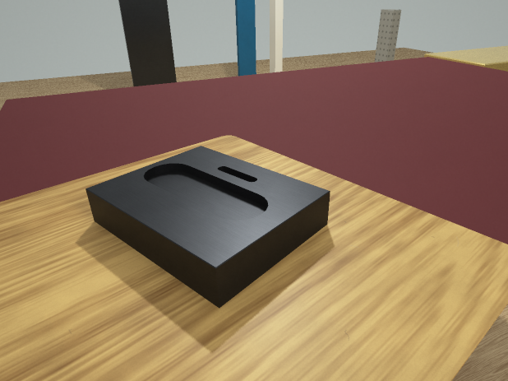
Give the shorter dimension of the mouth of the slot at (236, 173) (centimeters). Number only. 0.9
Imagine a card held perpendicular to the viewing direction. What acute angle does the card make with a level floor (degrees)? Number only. 62
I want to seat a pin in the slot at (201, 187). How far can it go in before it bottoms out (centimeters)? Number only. 0.8
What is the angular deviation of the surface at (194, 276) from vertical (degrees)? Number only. 0
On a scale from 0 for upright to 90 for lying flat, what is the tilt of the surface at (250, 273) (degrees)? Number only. 0
